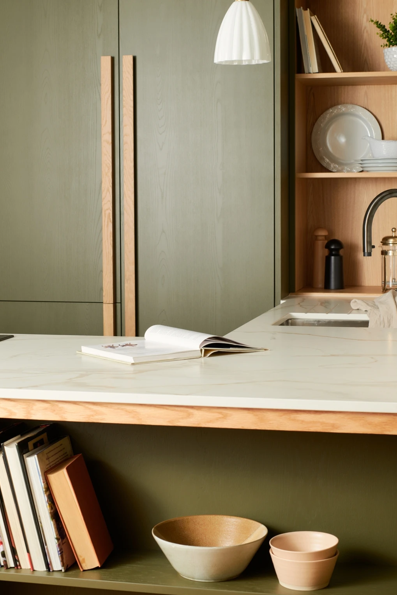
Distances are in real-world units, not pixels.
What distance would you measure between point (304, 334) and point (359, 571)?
69 cm

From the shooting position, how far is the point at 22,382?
4.71 ft

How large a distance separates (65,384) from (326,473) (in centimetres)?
58

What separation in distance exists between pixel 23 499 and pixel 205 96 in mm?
1958

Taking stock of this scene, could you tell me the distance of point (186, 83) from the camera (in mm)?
3075

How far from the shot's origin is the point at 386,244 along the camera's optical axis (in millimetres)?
3131

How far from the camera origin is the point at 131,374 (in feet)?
4.89

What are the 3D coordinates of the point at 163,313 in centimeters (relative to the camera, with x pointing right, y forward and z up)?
(-14, 317, -7)

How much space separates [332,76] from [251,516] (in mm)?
2113

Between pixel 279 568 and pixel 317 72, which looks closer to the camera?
pixel 279 568

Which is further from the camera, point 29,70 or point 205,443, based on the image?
point 29,70

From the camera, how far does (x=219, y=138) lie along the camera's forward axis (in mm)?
3056

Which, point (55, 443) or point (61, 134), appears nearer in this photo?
point (55, 443)

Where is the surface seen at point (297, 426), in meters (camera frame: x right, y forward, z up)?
(0.16, 1.29, -0.22)

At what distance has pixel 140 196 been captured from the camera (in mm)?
3151

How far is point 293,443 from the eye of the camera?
1.61m

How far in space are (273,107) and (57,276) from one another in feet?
3.74

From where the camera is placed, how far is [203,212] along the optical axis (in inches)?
122

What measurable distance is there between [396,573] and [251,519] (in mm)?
307

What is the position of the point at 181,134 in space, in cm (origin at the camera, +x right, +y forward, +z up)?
(-7, 309, 66)

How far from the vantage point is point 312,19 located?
10.5 ft
